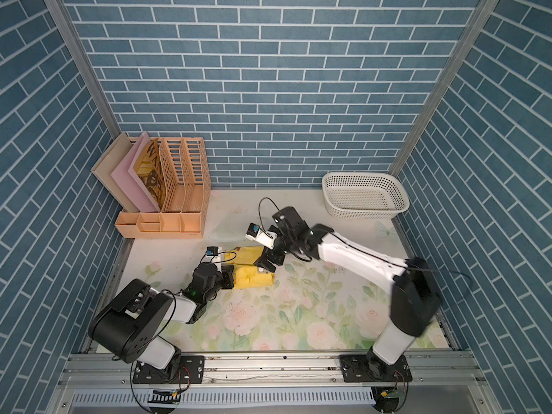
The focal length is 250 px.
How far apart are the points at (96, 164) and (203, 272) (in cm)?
55.0
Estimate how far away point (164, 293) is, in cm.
54.4
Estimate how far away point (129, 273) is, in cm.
96.0
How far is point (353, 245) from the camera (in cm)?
56.2
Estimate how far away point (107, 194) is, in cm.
97.8
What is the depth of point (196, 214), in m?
1.011
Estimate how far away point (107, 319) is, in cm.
45.5
